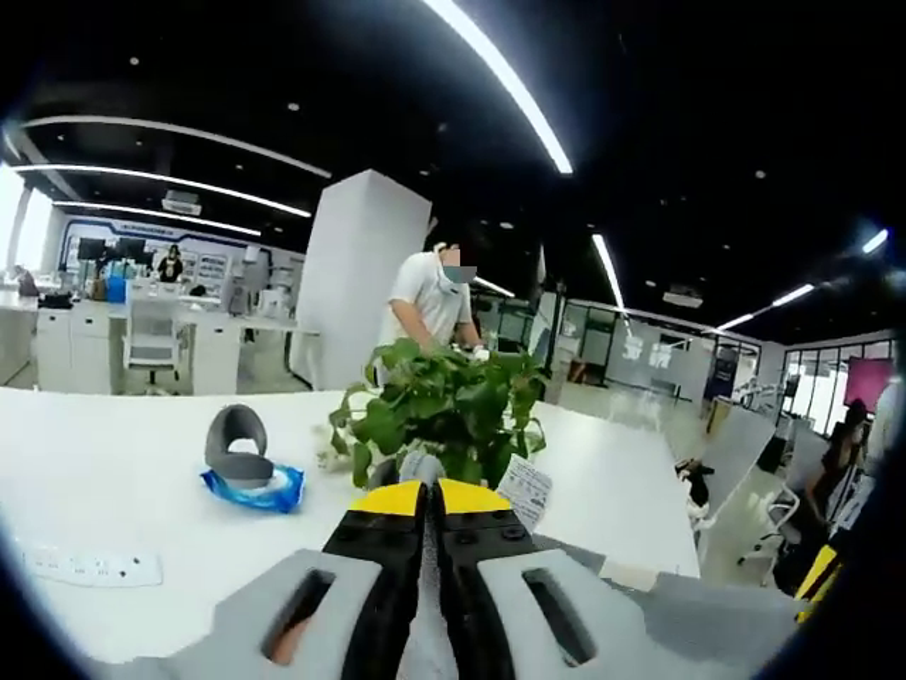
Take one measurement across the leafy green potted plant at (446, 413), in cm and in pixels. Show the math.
Real size ≈ 35.9 cm
Opposite edges: (331, 412), (530, 414)
Size in the image = √((530 - 331)² + (414 - 412)²) = 199 px
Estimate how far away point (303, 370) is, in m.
3.259
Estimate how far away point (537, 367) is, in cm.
53.1
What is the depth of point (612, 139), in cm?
176.5
